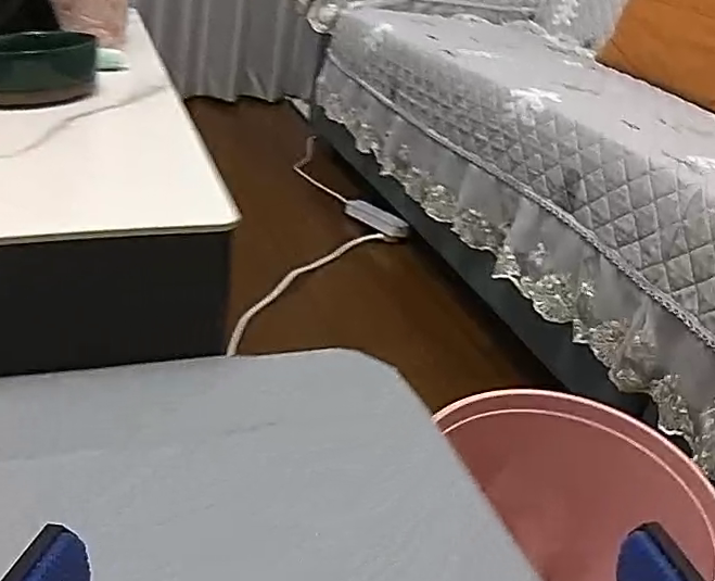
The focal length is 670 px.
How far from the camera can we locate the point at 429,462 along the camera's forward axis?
38.8cm

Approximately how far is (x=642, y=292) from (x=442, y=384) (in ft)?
1.140

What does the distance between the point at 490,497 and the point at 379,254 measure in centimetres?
83.0

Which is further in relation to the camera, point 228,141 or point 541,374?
point 228,141

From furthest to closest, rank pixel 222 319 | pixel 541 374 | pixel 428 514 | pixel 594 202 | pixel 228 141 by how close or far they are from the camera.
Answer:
pixel 228 141 > pixel 541 374 > pixel 594 202 > pixel 222 319 > pixel 428 514

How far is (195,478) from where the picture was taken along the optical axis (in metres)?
0.348

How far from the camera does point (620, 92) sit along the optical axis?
45.04 inches

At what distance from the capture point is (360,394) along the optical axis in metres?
0.435

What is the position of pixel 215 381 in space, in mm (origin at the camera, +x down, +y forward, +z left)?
(58, 421, 92)

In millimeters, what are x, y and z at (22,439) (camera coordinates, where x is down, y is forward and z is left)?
(83, 346, 195)

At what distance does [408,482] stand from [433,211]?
2.881 ft

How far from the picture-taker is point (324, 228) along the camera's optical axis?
1.404m

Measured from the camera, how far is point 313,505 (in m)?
0.345

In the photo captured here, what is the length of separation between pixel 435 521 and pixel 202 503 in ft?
0.413

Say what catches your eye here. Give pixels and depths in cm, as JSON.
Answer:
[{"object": "grey table", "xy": [30, 503], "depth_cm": 30.8}]

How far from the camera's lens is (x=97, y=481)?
1.088 ft

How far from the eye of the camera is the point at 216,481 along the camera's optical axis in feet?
1.142

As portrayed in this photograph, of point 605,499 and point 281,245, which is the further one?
point 281,245
